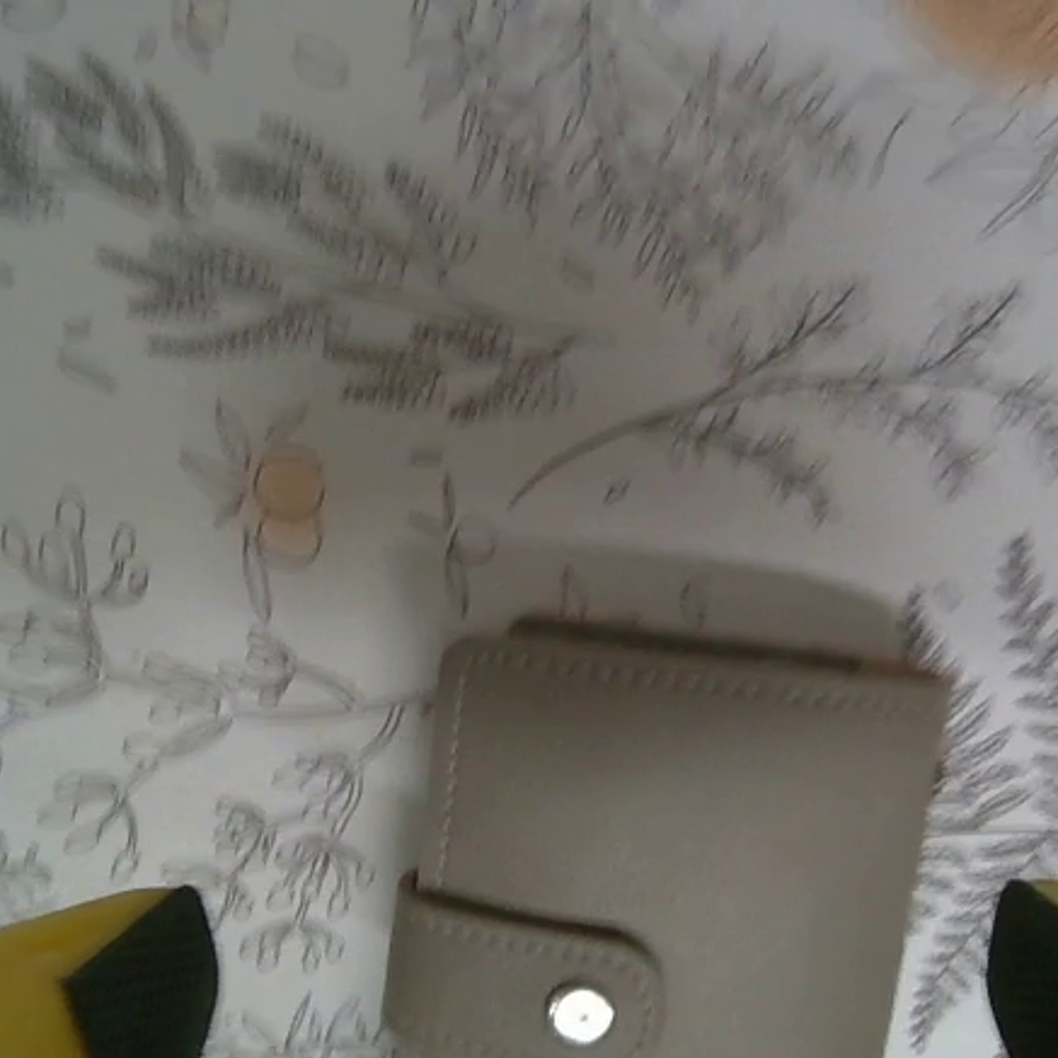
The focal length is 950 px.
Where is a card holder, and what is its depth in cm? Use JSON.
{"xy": [683, 848], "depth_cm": 13.3}
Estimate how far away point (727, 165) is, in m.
0.144
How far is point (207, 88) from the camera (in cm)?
13.5
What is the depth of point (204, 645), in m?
0.146
